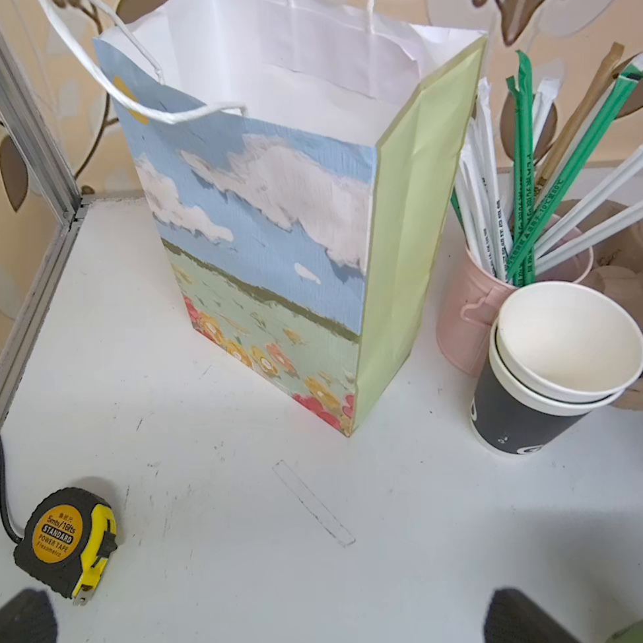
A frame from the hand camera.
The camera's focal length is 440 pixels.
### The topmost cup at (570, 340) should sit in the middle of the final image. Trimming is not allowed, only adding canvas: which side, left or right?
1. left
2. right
2

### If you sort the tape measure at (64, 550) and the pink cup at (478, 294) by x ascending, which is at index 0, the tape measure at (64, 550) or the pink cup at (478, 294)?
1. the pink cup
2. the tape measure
2

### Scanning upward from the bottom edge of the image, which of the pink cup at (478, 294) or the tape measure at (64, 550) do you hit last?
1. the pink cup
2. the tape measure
1

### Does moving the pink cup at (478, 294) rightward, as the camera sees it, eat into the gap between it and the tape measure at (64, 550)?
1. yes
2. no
2

